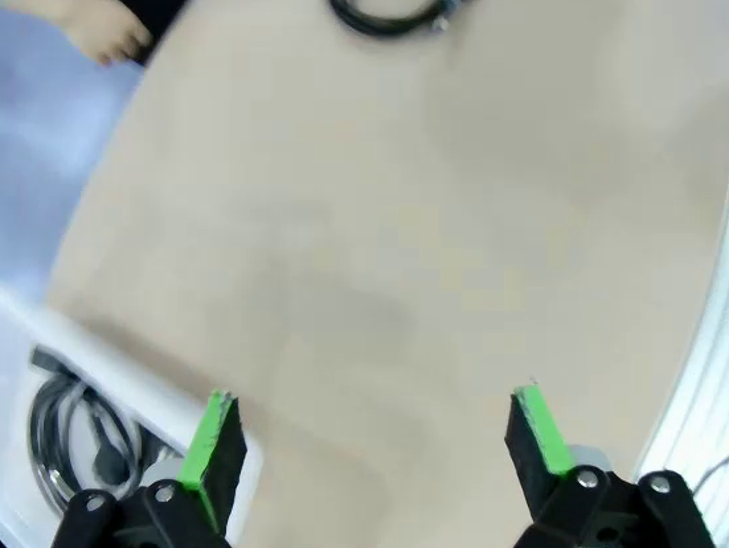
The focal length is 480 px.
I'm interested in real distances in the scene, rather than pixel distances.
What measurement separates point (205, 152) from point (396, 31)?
0.21 m

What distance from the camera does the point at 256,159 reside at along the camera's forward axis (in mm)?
420

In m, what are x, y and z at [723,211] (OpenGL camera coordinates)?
(0.310, 0.055, -0.331)

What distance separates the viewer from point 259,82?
43.1cm

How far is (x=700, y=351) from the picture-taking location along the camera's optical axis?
1.465ft

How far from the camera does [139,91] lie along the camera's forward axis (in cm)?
46.3

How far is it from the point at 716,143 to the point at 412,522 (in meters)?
0.42

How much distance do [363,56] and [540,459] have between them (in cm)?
39.8

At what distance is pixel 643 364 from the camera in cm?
33.2

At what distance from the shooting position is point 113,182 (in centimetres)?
45.2

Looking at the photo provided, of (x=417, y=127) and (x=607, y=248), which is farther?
(x=417, y=127)

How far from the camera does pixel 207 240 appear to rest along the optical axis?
418mm

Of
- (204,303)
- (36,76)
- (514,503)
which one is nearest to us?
(514,503)

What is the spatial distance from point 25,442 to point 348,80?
0.52 meters

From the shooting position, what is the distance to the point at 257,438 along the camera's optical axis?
15.18 inches

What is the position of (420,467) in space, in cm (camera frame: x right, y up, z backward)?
(4.3, -15.3, -35.6)

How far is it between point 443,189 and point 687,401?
0.37 metres

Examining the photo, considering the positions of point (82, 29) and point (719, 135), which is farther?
point (82, 29)

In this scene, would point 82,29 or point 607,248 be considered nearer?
point 607,248

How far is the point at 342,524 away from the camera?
36.2 cm

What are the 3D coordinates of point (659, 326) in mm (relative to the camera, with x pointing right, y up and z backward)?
(236, -42, -333)

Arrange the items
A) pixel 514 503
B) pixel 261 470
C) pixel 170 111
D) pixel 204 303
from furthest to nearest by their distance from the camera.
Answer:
pixel 170 111 > pixel 204 303 > pixel 261 470 > pixel 514 503

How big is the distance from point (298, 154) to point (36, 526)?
44.7 cm
